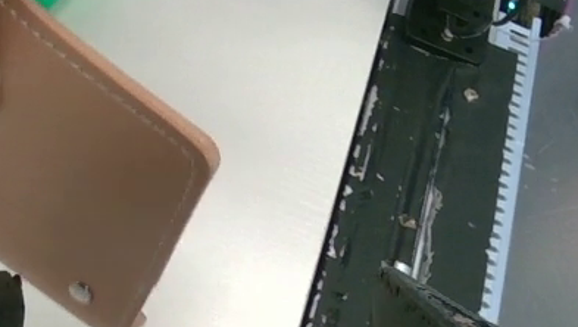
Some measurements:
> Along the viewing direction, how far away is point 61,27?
about 0.099 m
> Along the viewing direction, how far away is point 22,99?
about 0.111 m
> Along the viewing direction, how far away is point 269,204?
about 0.442 m
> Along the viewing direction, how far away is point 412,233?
about 0.463 m
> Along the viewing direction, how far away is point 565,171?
about 0.528 m
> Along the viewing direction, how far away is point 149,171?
about 0.108 m
